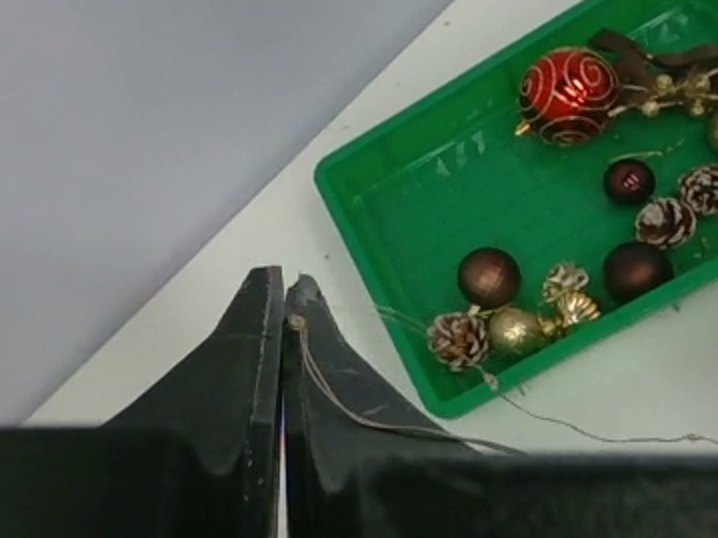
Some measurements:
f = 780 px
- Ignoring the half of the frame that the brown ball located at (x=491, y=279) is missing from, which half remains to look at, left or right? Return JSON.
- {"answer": "right"}
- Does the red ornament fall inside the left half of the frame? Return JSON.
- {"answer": "no"}
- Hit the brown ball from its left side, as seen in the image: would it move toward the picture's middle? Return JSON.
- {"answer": "no"}
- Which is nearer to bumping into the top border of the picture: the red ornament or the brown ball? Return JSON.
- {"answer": "the red ornament"}
